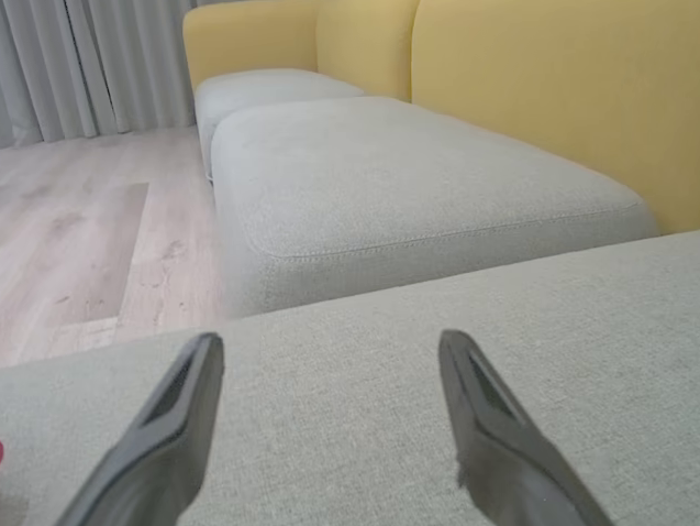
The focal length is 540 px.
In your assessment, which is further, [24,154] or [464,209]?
[24,154]

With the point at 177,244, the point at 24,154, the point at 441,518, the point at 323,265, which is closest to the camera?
the point at 441,518

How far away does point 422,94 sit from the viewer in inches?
60.87

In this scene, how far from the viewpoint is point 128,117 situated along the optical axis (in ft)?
10.781

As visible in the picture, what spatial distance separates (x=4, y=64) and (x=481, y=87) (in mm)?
2943

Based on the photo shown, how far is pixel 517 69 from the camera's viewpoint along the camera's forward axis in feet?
3.535

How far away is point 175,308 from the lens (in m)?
1.195

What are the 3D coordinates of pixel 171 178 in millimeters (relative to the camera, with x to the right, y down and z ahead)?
(-741, -347, 2235)

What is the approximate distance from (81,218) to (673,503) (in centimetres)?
192.2

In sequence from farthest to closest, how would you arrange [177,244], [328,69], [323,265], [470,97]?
[328,69] > [177,244] > [470,97] > [323,265]

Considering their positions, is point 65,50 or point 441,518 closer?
point 441,518

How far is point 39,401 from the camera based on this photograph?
316 millimetres

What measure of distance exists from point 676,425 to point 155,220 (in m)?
1.700

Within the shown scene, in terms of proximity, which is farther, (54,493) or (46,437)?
(46,437)

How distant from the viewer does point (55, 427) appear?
288 mm

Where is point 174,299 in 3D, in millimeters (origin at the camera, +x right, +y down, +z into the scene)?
(-412, 87, 1237)

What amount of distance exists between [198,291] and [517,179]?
2.650 ft

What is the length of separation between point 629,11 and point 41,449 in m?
0.895

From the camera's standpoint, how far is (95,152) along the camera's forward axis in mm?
2783

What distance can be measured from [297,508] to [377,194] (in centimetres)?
52.4

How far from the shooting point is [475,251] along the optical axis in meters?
0.651

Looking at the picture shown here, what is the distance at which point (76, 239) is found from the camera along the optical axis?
5.347ft

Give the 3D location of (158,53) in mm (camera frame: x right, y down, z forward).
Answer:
(-1135, -1238, 3222)
